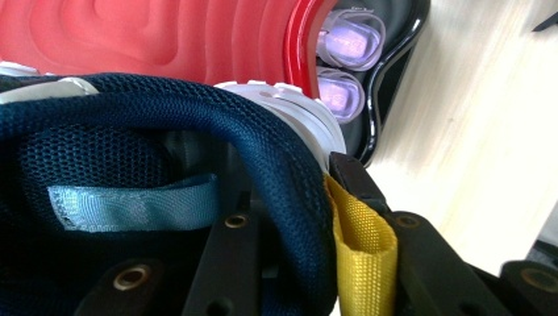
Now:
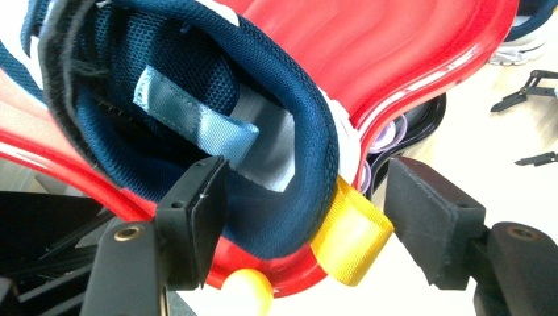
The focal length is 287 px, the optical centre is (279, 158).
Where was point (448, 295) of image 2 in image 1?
[491, 192]
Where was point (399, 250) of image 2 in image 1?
[429, 162]
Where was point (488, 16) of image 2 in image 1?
out of view
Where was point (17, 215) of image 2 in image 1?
hidden
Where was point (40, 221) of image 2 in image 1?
hidden
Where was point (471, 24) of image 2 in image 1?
out of view
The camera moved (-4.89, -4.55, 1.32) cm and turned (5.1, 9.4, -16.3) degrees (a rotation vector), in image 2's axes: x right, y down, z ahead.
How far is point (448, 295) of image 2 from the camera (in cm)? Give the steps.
Same point in image 1: (491, 192)
Lens distortion: small
Corrected for the turn = (491, 192) rotated by (-5.1, -9.4, 16.3) degrees = (410, 261)
Disparity in x = 410 - 448 = -38 px
Pixels from centre = 410 - 279 = 131 px
Depth = (focal length × move right - pixels from centre × move ahead) / disparity = (287 × (-4.89) - 131 × 1.32) / (-38) = (-1403.43 - 172.92) / (-38) = -1576.35 / (-38) = 41.5 cm
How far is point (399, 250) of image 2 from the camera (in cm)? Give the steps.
Same point in image 1: (429, 162)
Lens distortion: small
Corrected for the turn = (429, 162) rotated by (-5.1, -9.4, 16.3) degrees = (365, 220)
Disparity in x = 365 - 399 = -34 px
Pixels from centre = 365 - 279 = 86 px
Depth = (focal length × move right - pixels from centre × move ahead) / disparity = (287 × (-4.89) - 86 × 1.32) / (-34) = (-1403.43 - 113.52) / (-34) = -1516.95 / (-34) = 44.6 cm
